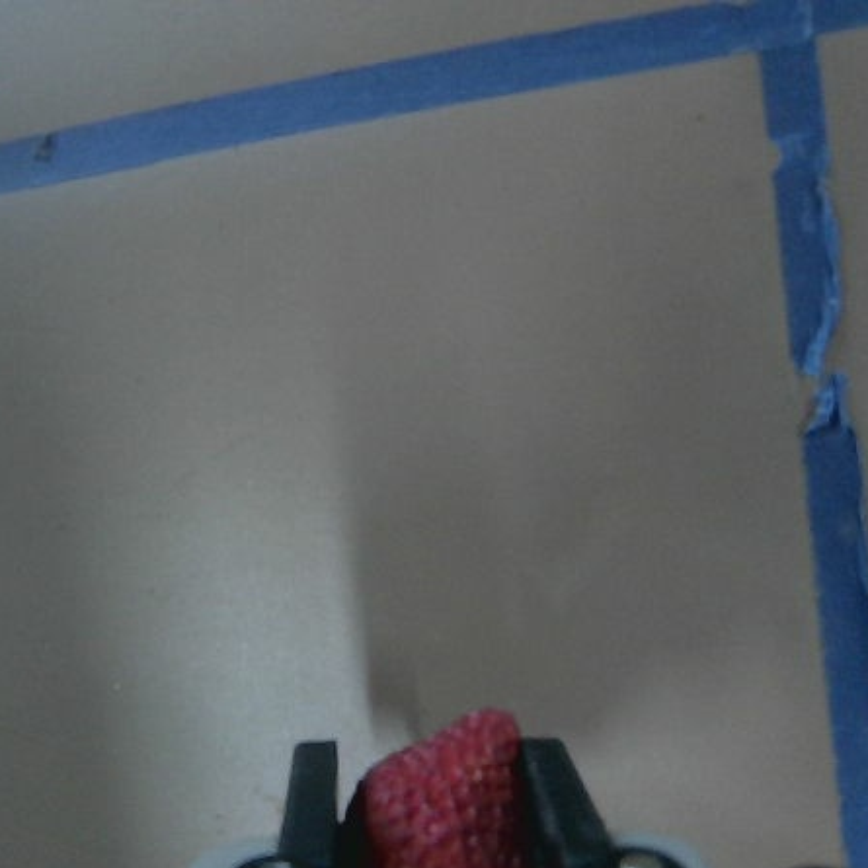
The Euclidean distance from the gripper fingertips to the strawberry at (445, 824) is 3 centimeters.
